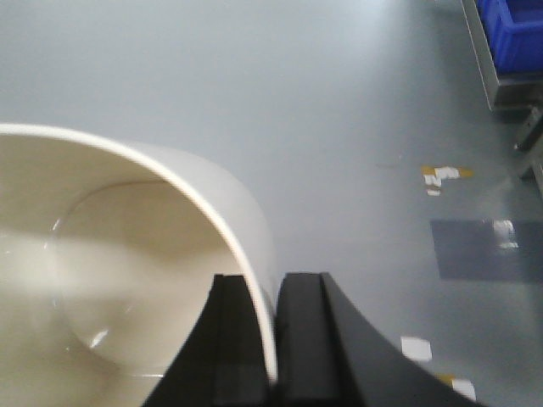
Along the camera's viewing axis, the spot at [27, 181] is 13.3 cm out.
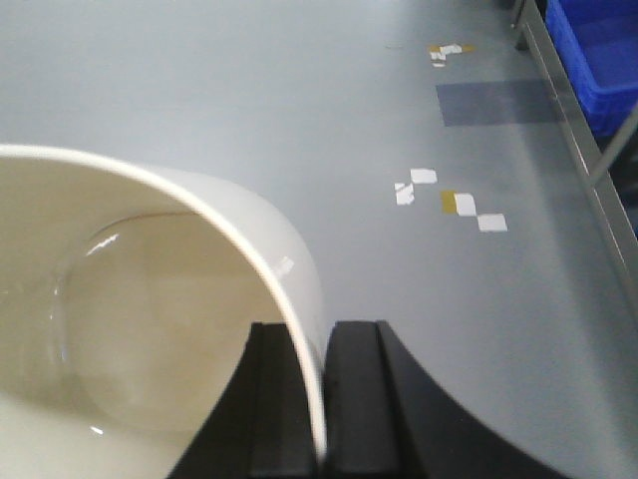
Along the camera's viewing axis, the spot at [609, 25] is 118.8 cm out.
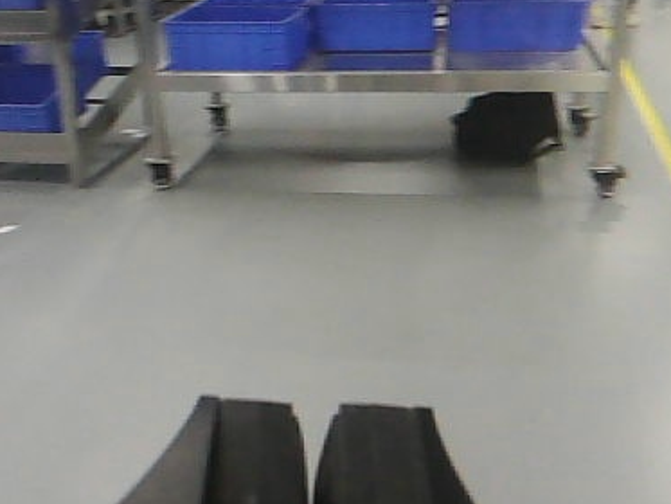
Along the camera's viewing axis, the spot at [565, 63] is 279.9 cm out.
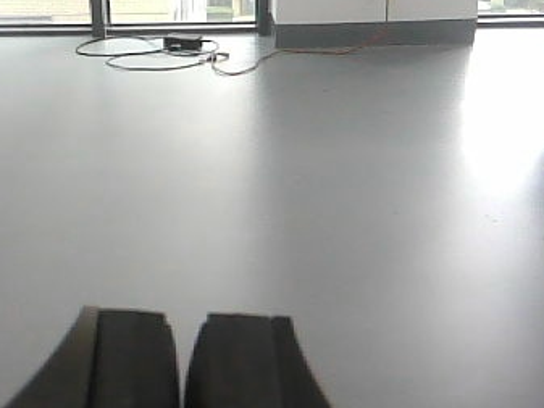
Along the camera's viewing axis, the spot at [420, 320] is 177.6 cm out.
